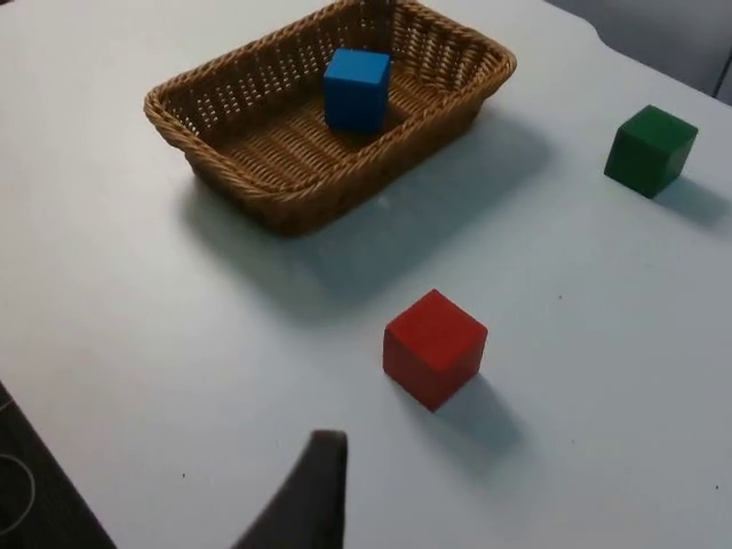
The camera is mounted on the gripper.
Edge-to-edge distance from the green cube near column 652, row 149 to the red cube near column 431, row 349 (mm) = 243 millimetres
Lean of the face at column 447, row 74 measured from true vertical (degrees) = 16 deg
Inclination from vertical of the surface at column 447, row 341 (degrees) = 89 deg
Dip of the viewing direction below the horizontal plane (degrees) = 48 deg
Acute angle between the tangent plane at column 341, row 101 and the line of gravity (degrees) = 1 deg
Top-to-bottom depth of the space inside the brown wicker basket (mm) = 61 millimetres
